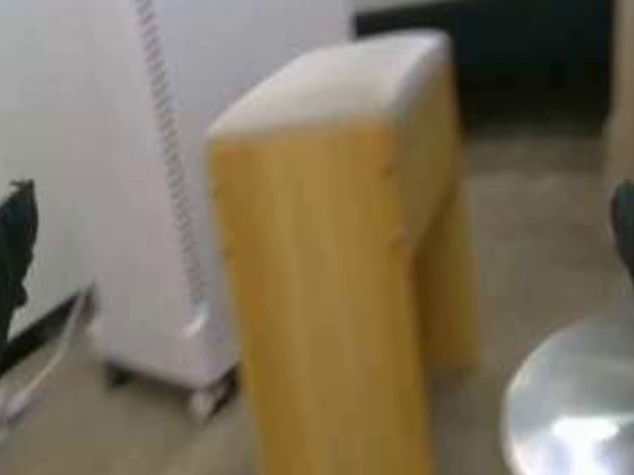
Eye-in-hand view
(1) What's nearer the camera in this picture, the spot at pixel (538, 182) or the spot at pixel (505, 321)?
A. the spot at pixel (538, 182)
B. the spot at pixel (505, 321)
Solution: B
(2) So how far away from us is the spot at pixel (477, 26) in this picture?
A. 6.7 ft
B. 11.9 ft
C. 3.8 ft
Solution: A
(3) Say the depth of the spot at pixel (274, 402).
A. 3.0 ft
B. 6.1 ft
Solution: A
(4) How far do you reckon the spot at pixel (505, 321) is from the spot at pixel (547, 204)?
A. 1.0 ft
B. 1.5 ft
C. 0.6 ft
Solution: B
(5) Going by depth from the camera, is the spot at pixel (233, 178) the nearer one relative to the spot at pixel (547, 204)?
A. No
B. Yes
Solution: B
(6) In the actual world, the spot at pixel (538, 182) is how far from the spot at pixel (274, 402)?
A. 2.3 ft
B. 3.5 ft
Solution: B
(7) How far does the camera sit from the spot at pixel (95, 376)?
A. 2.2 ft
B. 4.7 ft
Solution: B
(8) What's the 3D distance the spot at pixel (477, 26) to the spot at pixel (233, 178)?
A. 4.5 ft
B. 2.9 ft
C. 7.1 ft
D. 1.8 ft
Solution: A
